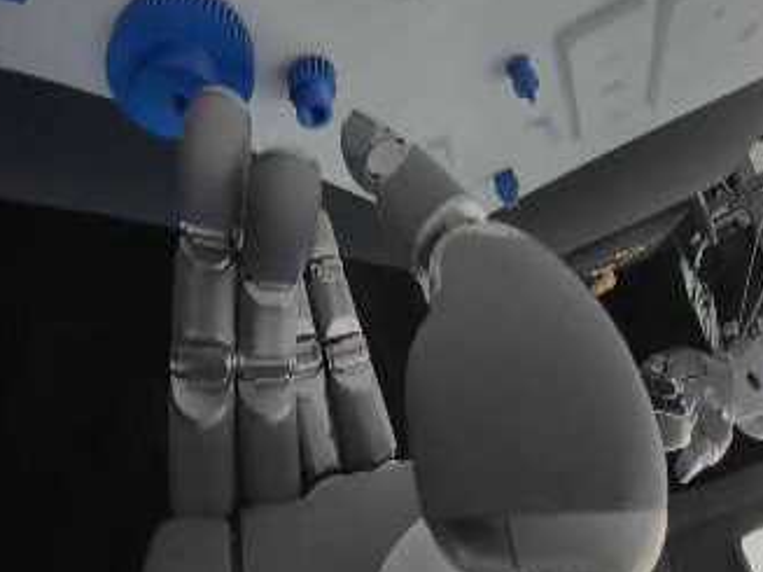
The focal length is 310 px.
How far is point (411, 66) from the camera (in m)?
0.139
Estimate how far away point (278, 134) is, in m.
0.155
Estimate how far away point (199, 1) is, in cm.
7.7
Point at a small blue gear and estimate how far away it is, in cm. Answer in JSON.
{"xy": [313, 80], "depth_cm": 11.4}
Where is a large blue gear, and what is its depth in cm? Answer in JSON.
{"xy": [171, 52], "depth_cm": 8.1}
